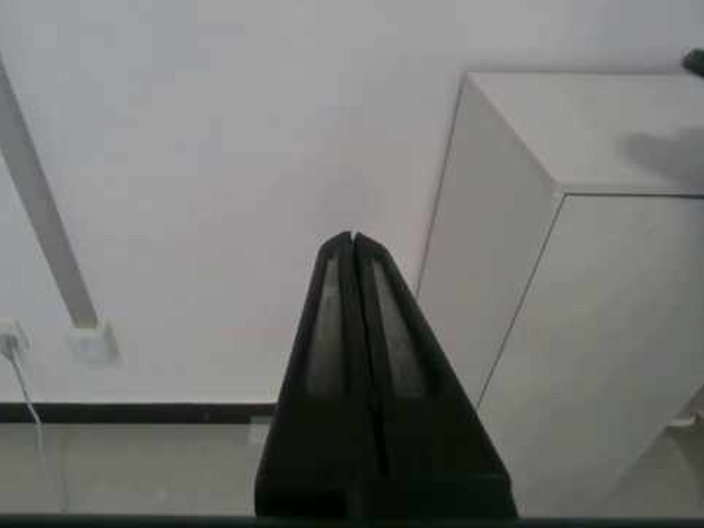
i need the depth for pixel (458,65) Approx. 584 mm
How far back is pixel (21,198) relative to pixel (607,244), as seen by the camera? Approx. 203 mm
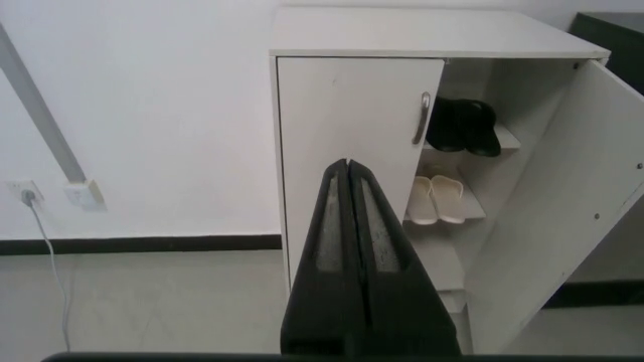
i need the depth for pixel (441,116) Approx. 704 mm
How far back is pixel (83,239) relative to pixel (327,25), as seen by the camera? Approx. 504 mm
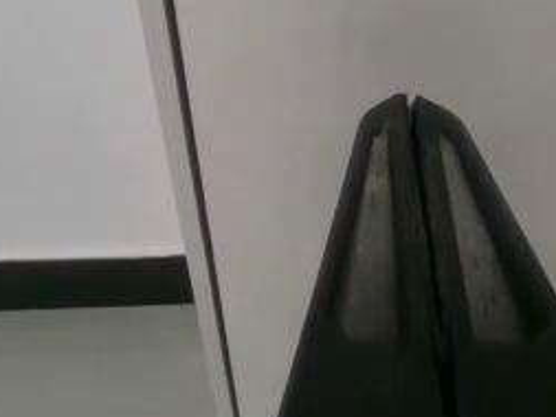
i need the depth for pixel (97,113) Approx. 613 mm
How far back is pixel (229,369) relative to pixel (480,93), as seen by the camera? Approx. 118 mm
